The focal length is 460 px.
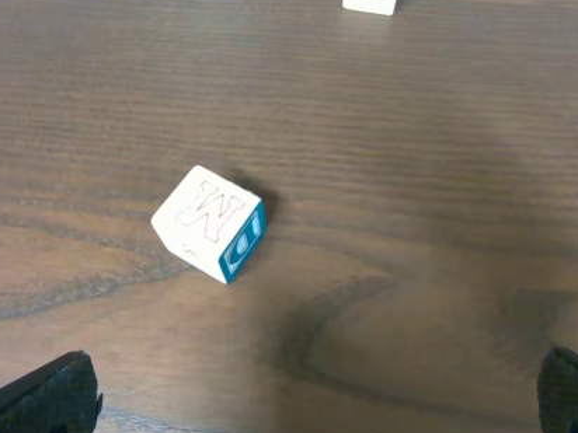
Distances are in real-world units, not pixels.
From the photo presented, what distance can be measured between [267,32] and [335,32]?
38 millimetres

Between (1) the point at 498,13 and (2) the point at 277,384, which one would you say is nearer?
(2) the point at 277,384

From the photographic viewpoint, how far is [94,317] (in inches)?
7.09

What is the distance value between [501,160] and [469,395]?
10.9cm

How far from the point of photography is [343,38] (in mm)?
247

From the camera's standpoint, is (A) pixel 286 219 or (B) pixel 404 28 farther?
(B) pixel 404 28

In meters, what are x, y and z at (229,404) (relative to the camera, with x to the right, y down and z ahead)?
(-0.021, 0.068, 0.165)

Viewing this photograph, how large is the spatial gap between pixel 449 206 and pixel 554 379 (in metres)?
0.121

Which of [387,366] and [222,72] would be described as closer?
[387,366]

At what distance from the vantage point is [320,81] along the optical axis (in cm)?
23.3

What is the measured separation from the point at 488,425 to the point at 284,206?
0.381ft

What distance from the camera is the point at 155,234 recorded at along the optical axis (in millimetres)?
195

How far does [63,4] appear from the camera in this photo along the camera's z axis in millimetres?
260

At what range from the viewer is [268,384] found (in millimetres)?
168

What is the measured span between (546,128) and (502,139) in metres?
0.024

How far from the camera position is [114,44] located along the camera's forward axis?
0.246m

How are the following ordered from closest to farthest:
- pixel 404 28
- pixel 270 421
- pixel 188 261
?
pixel 270 421
pixel 188 261
pixel 404 28

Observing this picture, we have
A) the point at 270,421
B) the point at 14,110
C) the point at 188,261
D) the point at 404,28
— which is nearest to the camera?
the point at 270,421

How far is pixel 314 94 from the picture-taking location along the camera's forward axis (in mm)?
229

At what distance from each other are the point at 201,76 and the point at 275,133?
53 mm

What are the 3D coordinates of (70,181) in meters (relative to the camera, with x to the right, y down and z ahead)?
(-0.097, -0.016, 0.208)

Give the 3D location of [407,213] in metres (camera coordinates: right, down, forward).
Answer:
(0.052, -0.001, 0.198)

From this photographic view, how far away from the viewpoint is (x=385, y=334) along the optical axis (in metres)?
0.175
